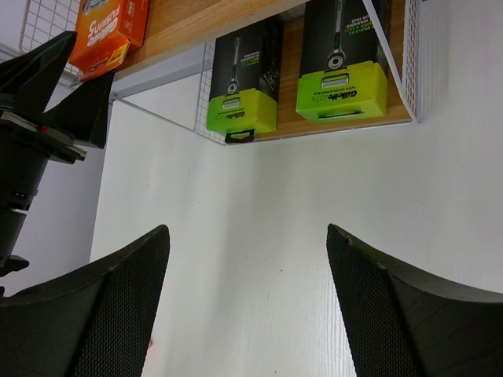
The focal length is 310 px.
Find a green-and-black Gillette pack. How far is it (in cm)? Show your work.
Location: (247, 60)
Edges: (212, 77), (278, 81)
Size in the image = sqrt((278 - 212)^2 + (81 - 77)^2) = 66 px
Physical size ≈ 10.6 cm
Distance = focal length * physical size / size in the image = 310 * 10.6 / 66 = 49.8 cm
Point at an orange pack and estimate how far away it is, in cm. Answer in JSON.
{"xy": [111, 25], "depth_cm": 27.3}
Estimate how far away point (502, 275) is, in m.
0.298
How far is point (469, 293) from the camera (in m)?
0.068
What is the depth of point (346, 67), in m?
0.359
